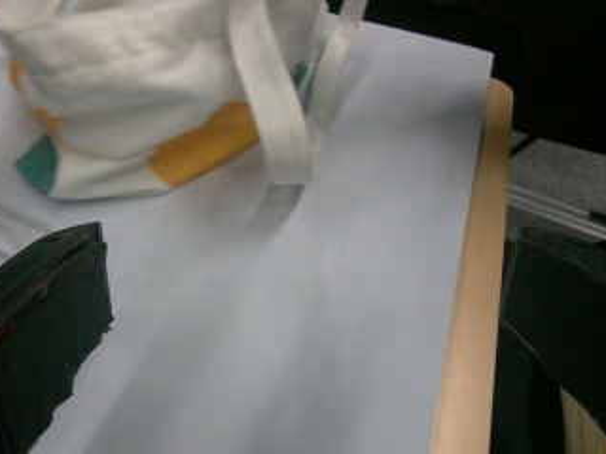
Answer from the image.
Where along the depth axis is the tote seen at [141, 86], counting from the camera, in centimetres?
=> 20.0 cm
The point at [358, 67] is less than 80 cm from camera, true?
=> Yes
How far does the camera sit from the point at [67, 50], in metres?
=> 0.179 m
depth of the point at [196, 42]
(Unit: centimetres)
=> 21.3 cm
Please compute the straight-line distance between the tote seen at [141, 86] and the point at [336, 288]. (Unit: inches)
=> 6.0 in
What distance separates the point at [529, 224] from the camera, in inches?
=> 46.8 in
